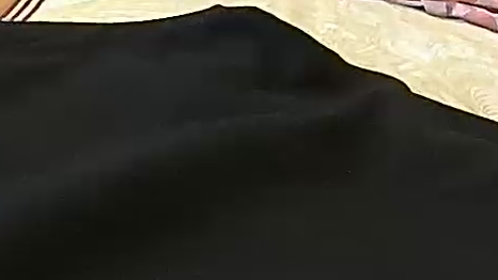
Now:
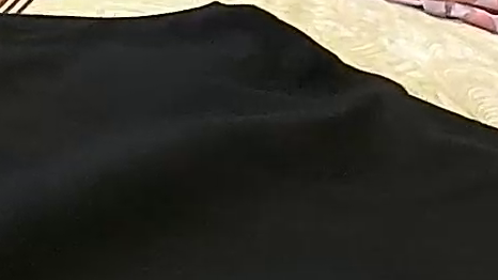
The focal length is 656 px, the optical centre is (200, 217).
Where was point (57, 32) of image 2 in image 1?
[61, 39]
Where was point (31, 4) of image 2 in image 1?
[36, 12]
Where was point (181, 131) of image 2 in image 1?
[185, 130]
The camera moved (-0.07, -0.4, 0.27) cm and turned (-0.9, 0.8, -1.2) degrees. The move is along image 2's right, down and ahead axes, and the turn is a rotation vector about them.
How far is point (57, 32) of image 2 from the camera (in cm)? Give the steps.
Match in image 1: (61, 39)
Lens distortion: too large to triangulate
Depth by eye ≈ 25.9 cm
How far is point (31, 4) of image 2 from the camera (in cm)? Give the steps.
Match in image 1: (36, 12)
Lens distortion: too large to triangulate
Depth by eye ≈ 33.6 cm
